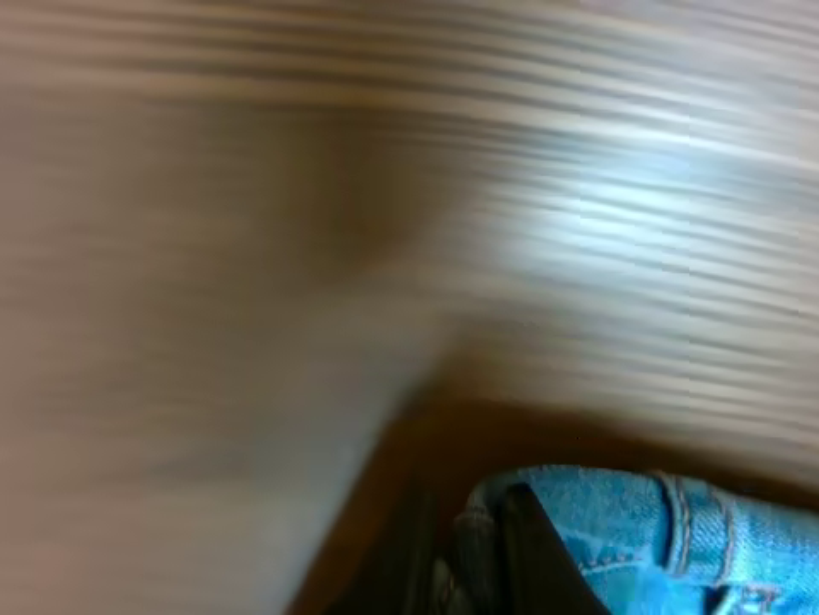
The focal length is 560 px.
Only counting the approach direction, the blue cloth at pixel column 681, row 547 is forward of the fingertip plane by 10 mm.
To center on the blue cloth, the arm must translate right.
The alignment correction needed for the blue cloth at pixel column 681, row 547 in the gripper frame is 44 mm to the right and 22 mm down.
